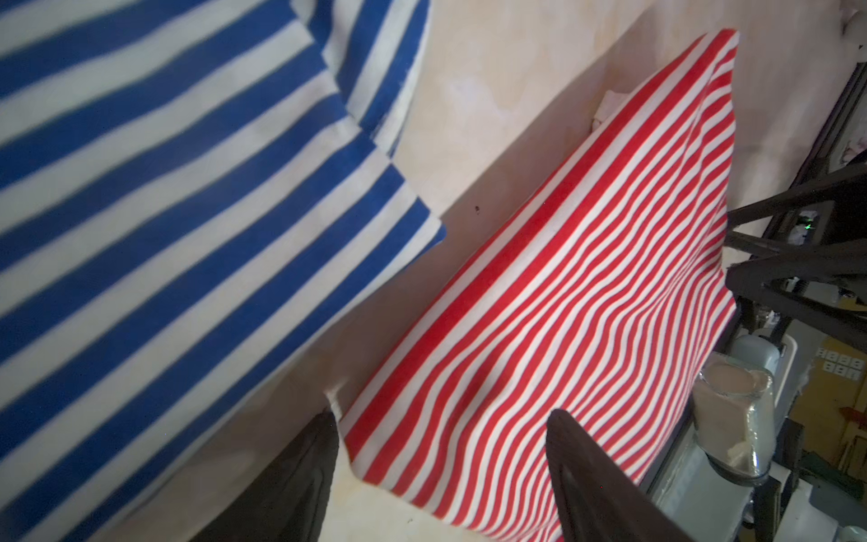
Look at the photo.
Input: Compute the lateral displacement of the cloth at (579, 319) from the center of the fingertips. (Unit: centimeters)
Output: 5.9 centimeters to the right.
Input: The cloth at (579, 319): how far in front of the fingers, along the direction the hand points in centimeters?
Output: 3.9 centimeters.
